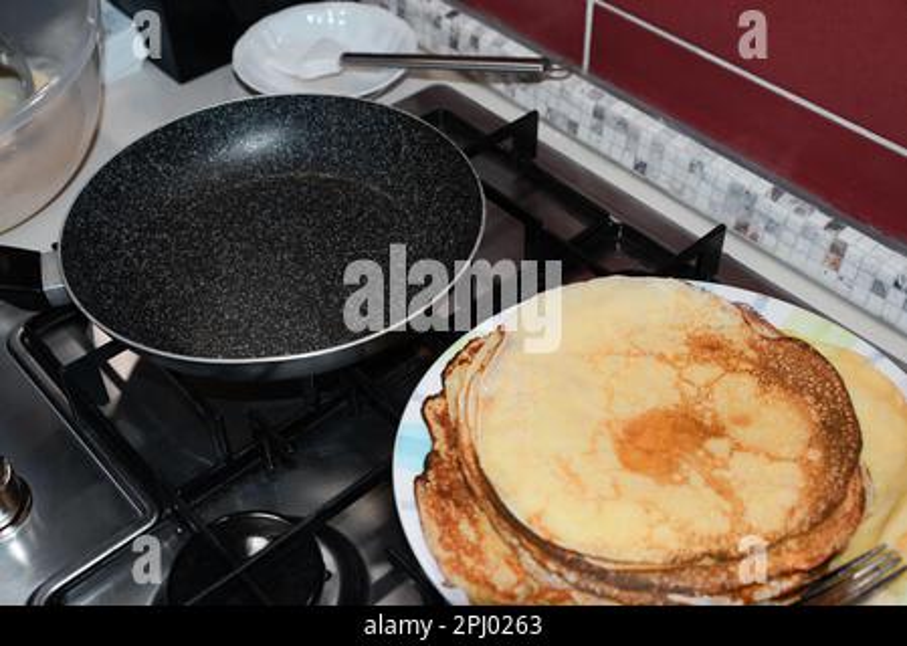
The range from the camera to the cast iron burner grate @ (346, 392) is 87.0 cm.
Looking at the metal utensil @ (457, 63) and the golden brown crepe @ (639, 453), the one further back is the metal utensil.
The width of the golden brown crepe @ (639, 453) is 21.9 cm.
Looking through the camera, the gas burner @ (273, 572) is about 80.6 cm away.
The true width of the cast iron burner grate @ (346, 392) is 25.5 cm.
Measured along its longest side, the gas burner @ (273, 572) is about 9.8 cm.
